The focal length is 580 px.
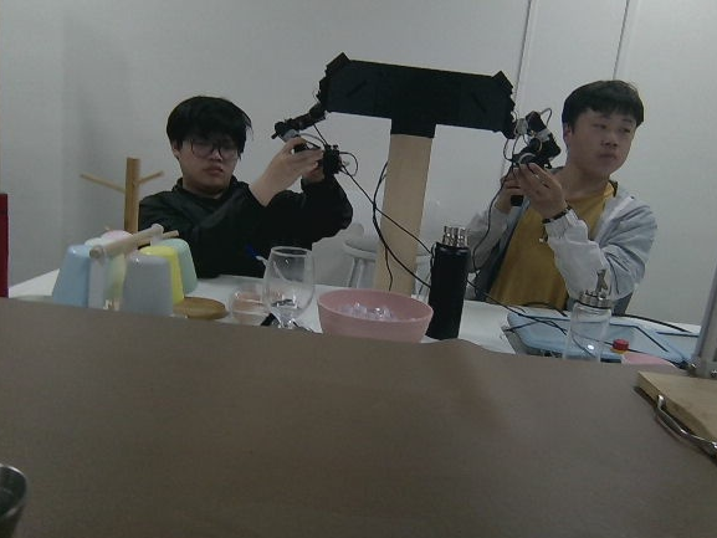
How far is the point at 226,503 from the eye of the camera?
15.80 inches

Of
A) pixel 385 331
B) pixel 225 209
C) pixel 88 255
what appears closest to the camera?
pixel 88 255

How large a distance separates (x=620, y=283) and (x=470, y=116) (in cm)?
57.1

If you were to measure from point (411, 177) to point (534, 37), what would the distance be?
1587mm

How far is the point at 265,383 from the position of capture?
1.975 ft

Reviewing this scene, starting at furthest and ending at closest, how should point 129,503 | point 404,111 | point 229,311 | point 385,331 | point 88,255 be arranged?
point 404,111 > point 229,311 > point 385,331 > point 88,255 > point 129,503

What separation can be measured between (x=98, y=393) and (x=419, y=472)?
1.001ft

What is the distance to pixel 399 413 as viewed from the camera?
56.5cm

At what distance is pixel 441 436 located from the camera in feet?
1.733

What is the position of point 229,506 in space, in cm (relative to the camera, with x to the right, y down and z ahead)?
(-8.9, 16.3, 39.9)

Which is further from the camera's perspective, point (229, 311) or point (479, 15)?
point (479, 15)

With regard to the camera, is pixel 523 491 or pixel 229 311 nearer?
pixel 523 491

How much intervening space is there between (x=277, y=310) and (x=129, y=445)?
1.304 feet

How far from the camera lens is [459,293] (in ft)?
3.663

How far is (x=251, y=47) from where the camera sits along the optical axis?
2535 mm

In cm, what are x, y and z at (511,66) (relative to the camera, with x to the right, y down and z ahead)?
(67.9, -90.0, 255.6)

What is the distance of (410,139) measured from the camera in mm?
1314

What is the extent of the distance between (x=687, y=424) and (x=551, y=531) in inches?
10.92

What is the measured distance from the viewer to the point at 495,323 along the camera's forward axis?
4.260ft

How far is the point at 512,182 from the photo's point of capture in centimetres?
136.6

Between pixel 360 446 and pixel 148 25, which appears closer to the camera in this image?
pixel 360 446

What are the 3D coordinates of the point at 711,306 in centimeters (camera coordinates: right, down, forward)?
(46.1, 4.9, 74.3)

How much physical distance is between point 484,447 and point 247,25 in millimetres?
2413
